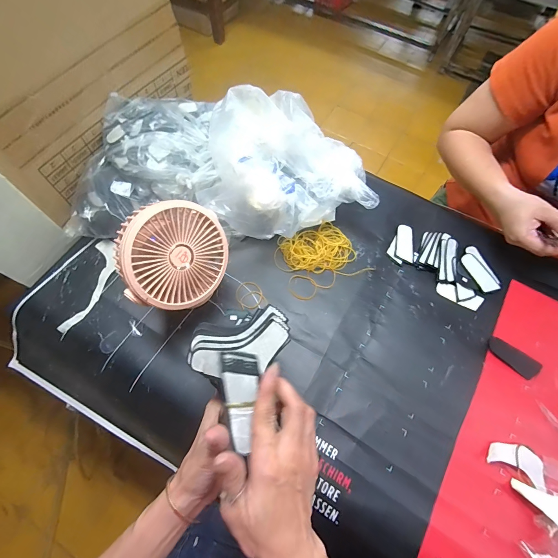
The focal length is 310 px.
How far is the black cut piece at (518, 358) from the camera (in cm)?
44.5
